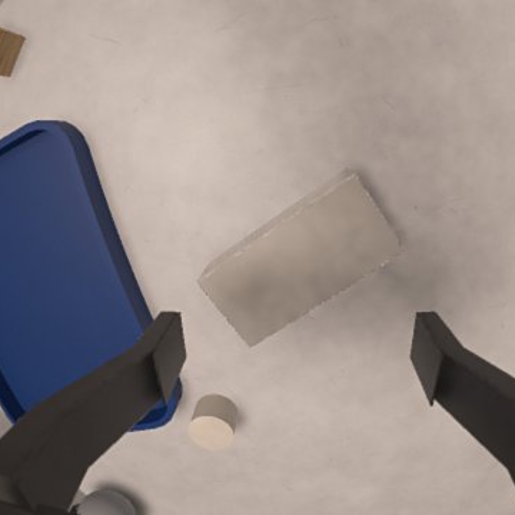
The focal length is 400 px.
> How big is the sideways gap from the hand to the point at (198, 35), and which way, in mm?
68 to the left
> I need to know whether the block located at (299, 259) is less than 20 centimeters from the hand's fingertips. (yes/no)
Yes
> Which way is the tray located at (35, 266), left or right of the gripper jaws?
left
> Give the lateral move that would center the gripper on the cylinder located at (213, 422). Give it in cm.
6.5 to the left
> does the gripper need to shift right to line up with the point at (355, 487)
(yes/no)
Yes
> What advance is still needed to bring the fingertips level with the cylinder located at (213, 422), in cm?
9.1
